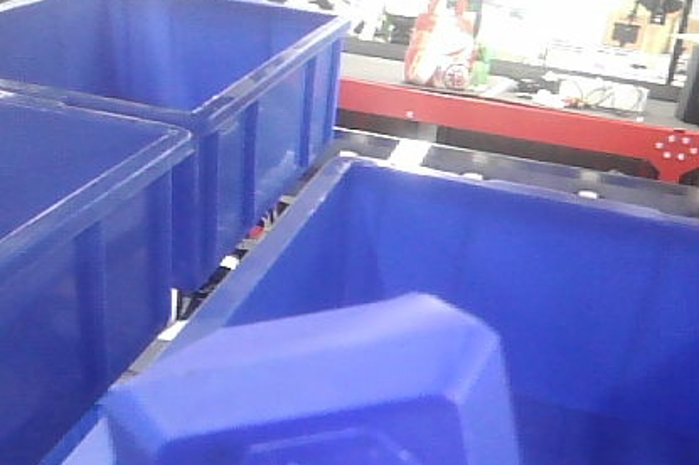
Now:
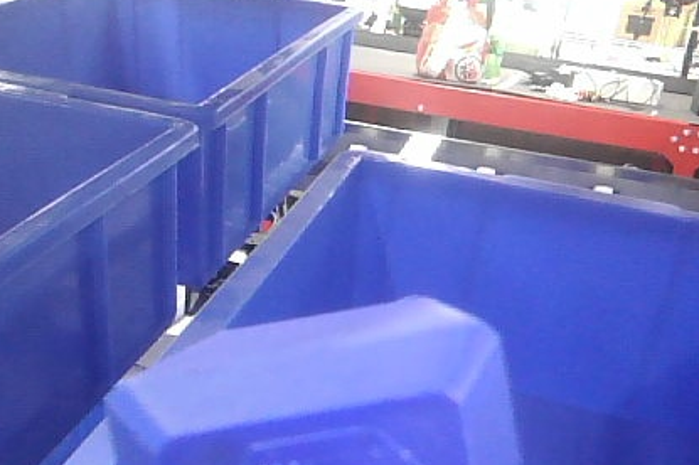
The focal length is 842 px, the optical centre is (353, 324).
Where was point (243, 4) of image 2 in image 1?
[233, 12]
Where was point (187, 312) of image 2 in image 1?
[180, 317]
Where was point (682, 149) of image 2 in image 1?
[667, 155]
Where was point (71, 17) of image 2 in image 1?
[64, 26]
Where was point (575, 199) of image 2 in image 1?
[559, 203]
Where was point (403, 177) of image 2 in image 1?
[392, 182]
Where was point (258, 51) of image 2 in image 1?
[249, 59]
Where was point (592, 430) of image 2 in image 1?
[577, 428]
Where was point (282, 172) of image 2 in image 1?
[273, 178]
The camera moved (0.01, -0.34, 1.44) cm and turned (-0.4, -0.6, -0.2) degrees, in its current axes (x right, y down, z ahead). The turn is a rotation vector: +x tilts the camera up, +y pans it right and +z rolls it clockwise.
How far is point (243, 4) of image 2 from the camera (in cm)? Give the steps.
Match in image 1: (233, 12)
Lens distortion: small
Corrected for the turn = (233, 12) rotated by (0.4, 0.6, 0.2) degrees = (243, 5)
Disparity in y = 5 - 4 = 1 px, too small to triangulate
Estimated depth ≈ 106.2 cm
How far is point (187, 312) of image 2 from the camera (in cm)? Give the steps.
Match in image 1: (180, 317)
Lens distortion: small
Corrected for the turn = (180, 317) rotated by (0.4, 0.6, 0.2) degrees = (189, 311)
Disparity in x = 189 - 187 = 2 px, too small to triangulate
Estimated depth ≈ 71.5 cm
